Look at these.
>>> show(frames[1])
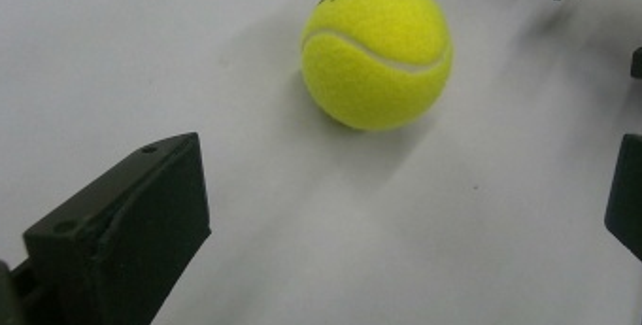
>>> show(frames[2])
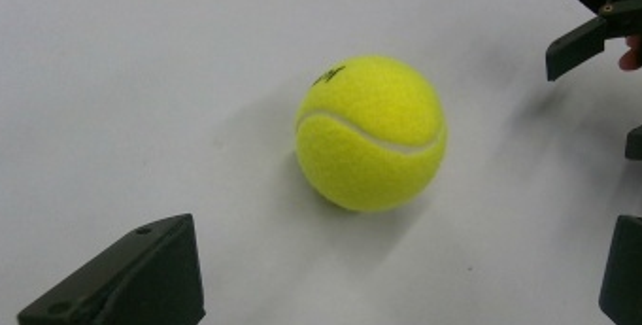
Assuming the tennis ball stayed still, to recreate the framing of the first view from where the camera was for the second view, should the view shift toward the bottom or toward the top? toward the bottom
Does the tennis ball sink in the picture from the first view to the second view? yes
